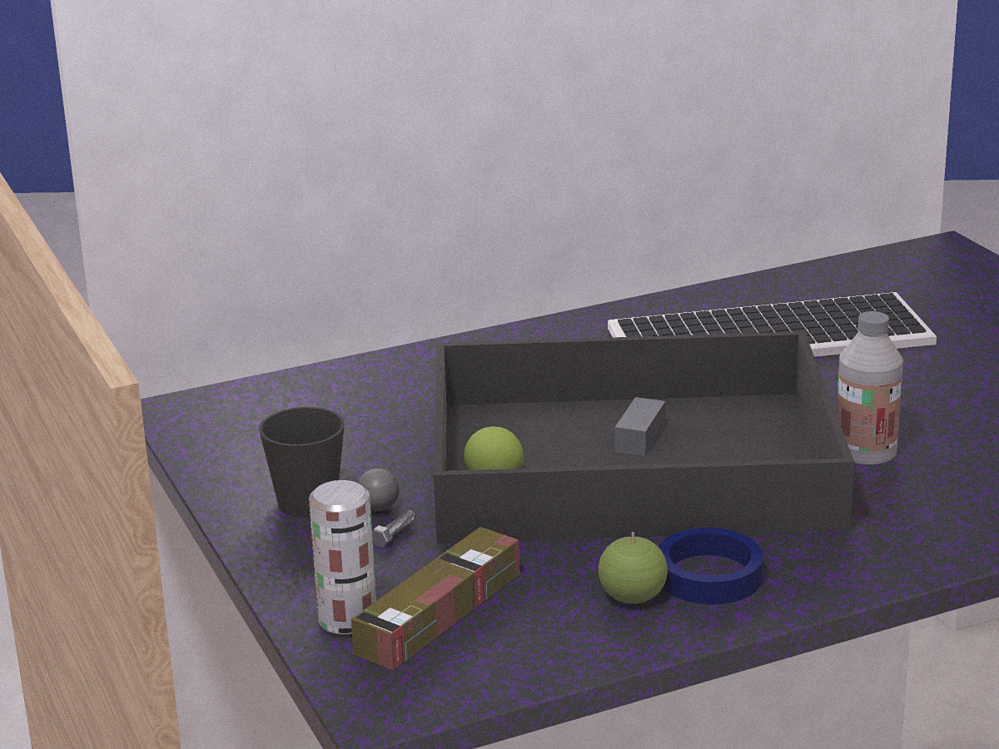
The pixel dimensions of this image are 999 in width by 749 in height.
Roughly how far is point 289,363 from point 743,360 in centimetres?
54.0

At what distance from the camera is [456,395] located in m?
2.173

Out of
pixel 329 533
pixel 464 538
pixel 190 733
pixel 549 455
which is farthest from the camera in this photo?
pixel 190 733

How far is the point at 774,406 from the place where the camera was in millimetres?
2155

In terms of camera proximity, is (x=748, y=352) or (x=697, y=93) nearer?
(x=748, y=352)

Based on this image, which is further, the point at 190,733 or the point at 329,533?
the point at 190,733

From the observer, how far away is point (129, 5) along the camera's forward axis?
82.12 inches

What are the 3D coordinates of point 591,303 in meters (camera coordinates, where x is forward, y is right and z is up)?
(2.473, 0.115, 0.089)

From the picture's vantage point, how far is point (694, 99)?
241.9 centimetres

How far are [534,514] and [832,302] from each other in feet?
2.060

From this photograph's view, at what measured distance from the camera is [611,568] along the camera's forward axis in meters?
1.785

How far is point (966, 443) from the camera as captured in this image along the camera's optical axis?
207.2 cm

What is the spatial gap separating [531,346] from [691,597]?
437mm

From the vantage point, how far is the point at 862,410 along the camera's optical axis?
2013 mm

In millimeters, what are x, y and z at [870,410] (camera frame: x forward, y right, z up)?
(2011, 376, -37)

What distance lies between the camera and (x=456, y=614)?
70.31 inches

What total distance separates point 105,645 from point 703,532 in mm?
572
